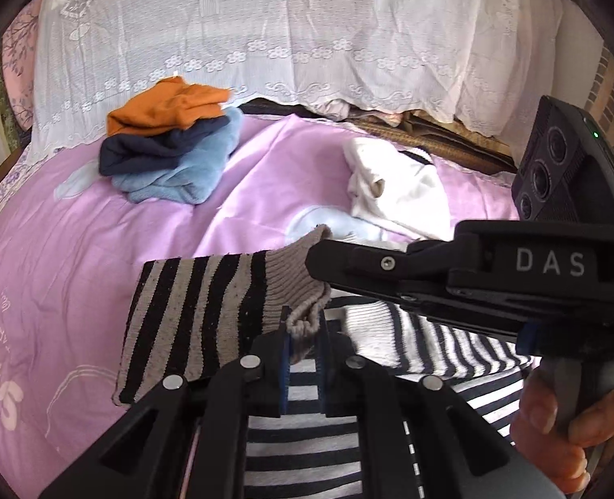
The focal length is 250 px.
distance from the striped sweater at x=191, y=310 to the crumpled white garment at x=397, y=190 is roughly 0.349 m
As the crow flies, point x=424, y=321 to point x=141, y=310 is 0.278 m.
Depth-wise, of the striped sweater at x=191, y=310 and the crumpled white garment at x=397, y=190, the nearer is the striped sweater.
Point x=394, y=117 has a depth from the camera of 0.609 m.
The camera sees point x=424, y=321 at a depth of 0.248 m.
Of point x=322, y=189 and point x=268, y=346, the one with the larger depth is point x=322, y=189.
